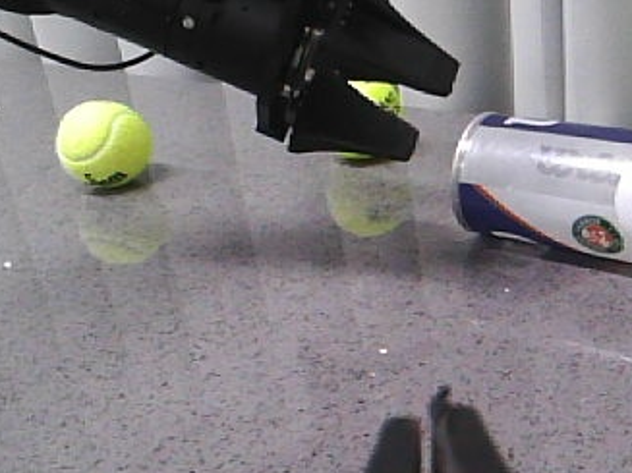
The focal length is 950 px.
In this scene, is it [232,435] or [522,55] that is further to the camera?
[522,55]

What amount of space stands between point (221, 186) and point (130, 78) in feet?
1.253

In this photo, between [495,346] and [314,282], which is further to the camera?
[314,282]

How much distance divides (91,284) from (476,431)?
52.5 cm

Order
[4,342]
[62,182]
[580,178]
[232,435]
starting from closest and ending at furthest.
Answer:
1. [232,435]
2. [580,178]
3. [4,342]
4. [62,182]

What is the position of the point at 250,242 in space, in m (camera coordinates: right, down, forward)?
(-0.043, 0.004, 0.630)

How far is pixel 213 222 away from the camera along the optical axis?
668 mm

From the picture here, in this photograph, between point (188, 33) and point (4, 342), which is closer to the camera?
point (188, 33)

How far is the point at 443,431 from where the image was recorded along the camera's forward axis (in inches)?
4.17

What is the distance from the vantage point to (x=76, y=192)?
75.5 centimetres

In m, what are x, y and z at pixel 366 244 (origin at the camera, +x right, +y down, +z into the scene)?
(0.032, 0.005, 0.602)

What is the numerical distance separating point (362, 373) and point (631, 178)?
0.570 ft

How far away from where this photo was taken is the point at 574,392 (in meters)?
0.427

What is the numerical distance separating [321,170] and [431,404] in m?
0.357

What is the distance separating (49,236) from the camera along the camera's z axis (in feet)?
2.239

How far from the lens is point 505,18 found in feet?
2.503

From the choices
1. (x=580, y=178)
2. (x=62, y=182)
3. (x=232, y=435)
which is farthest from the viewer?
(x=62, y=182)

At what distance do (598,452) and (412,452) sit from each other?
1.029ft

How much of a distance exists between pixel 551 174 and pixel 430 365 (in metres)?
0.132

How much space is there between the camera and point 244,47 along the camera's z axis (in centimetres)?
47.3

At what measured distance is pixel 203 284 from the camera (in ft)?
1.914

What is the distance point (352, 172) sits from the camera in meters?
0.717

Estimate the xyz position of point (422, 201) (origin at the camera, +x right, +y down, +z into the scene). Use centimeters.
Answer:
(7.3, -2.4, 65.1)
